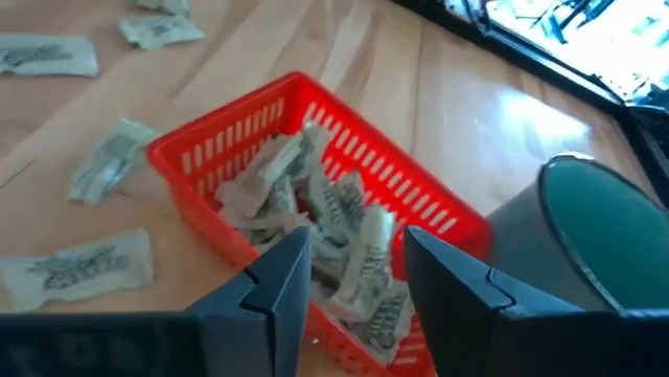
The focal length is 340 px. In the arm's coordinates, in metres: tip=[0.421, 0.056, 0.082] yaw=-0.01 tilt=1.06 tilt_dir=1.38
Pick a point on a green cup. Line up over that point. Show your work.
Green cup: at (581, 228)
Where the gripper would land: (321, 297)
Error right in the picture: about 0.166 m
Error up in the picture: about 0.061 m
Picture right, in the arm's axes = (cos(yaw), sin(yaw)) = (cos(-0.01), sin(-0.01)) = (1.000, -0.010)
Picture up, in the arm's axes = (-sin(yaw), cos(yaw)) = (0.010, 1.000)
Move = error right * picture right + error up * picture up = 0.166 * (1.000, -0.010) + 0.061 * (0.010, 1.000) = (0.167, 0.059) m
Goal = tip + move = (0.421, 0.056) + (0.167, 0.059) = (0.588, 0.115) m
Distance to move = sqrt(0.167^2 + 0.059^2) = 0.177 m
Lined up already (within 0.02 m)? 0.177 >= 0.02, so no
